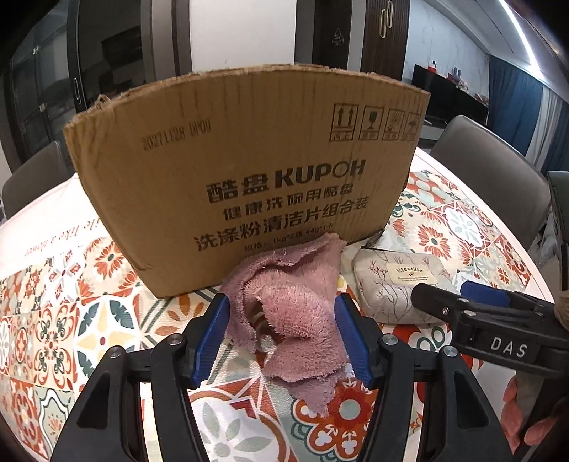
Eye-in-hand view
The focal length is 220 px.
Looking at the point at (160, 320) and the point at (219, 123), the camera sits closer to the point at (219, 123).
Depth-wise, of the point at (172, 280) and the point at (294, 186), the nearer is the point at (294, 186).
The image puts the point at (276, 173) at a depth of 5 inches.
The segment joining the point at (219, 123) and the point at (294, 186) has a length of 2 inches.
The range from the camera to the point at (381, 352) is 3 inches.
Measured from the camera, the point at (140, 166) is 3 inches away.
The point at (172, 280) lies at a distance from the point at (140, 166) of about 4 inches.
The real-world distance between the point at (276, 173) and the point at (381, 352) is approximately 4 inches.
